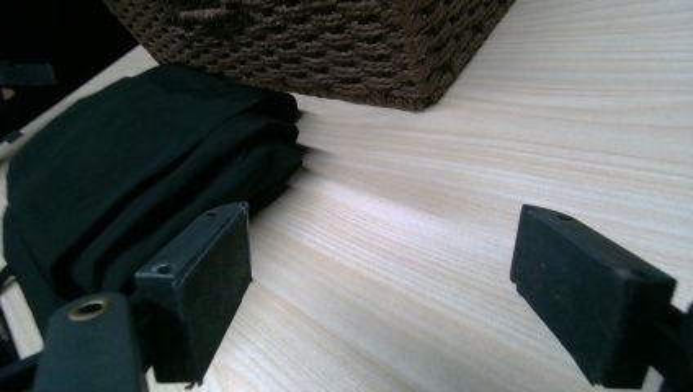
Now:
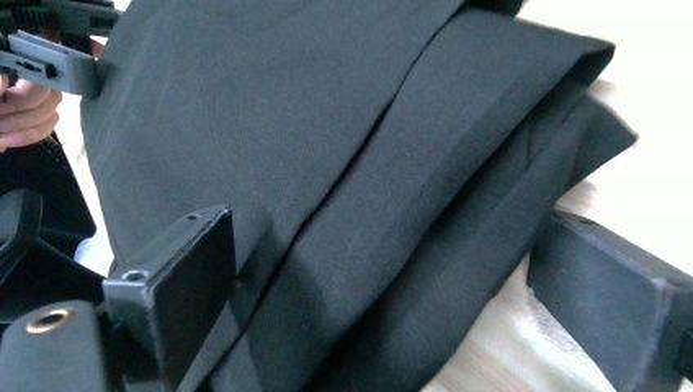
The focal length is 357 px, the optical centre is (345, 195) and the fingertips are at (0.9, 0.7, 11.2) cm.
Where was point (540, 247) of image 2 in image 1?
[261, 195]
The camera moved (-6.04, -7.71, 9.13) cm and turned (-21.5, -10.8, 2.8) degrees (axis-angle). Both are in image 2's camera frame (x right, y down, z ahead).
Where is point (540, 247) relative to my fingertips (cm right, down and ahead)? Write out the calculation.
In image 1: (261, 195)
Lens distortion: small
With the camera's turn undone = (261, 195) rotated by (21.5, 10.8, -2.8) degrees = (324, 59)
Disparity in x = 324 - 540 = -216 px
Pixels from centre = 324 - 345 = -21 px
Depth = (focal length * move right - pixels from centre * move ahead) / disparity = (357 * (-6.04) - (-21) * 9.13) / (-216) = (-2156.28 - (-191.73)) / (-216) = -1964.55 / (-216) = 9.1 cm
Right of the camera = (x - centre x) * depth / focal length = (540 - 345) * 9.1 / 357 = 5.0 cm
Down from the camera = (y - centre y) * depth / focal length = (247 - 195) * 9.1 / 357 = 1.3 cm
From the fingertips = (right, down, depth) - fingertips = (5.0, 1.3, 9.1) - (0.9, 0.7, 11.2) = (4.1, 0.6, -2.1) cm
Would the fingertips close on that exact spot? maybe
